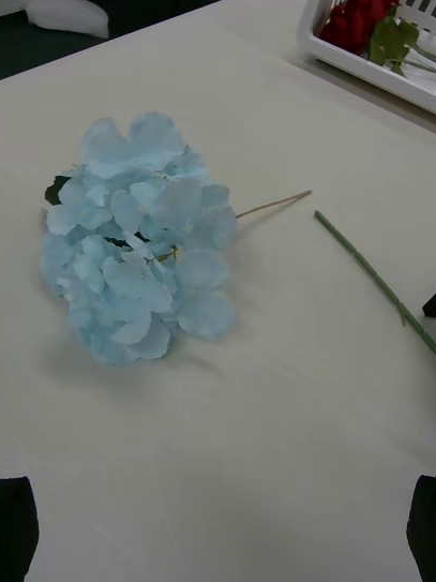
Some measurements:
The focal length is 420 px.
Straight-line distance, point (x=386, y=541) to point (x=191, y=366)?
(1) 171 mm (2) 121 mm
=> 1
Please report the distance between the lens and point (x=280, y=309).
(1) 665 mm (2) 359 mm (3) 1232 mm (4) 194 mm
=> 2
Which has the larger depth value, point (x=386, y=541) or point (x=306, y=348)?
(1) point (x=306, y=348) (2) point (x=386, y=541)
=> 1
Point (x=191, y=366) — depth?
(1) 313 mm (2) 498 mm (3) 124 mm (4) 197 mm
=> 1
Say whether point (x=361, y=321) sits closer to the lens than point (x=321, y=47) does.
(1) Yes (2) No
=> 1
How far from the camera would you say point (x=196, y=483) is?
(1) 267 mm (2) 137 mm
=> 1
